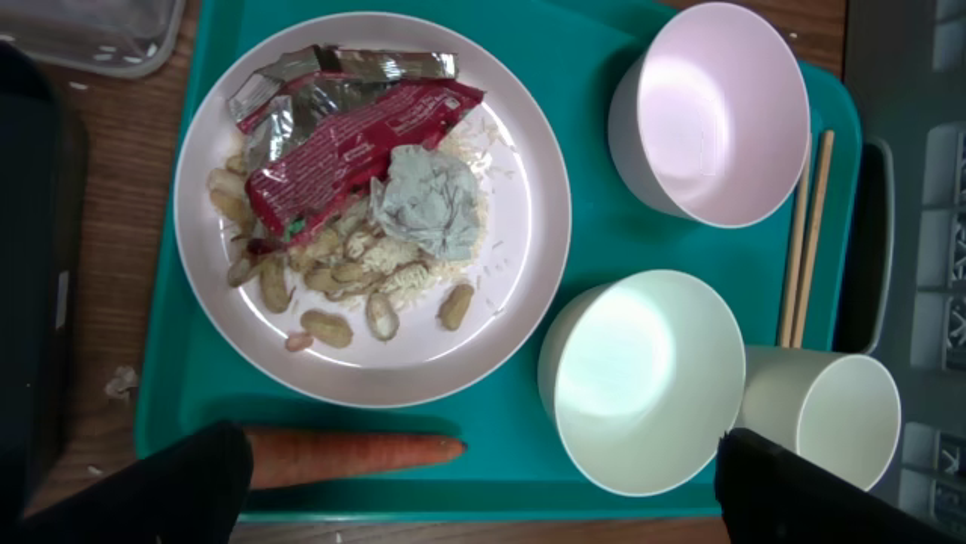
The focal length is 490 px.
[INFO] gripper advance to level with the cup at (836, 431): 0.139 m.
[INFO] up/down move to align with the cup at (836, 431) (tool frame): 0.131 m down.
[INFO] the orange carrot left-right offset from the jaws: 0.083 m left.
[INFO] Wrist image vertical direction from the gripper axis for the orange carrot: Down.
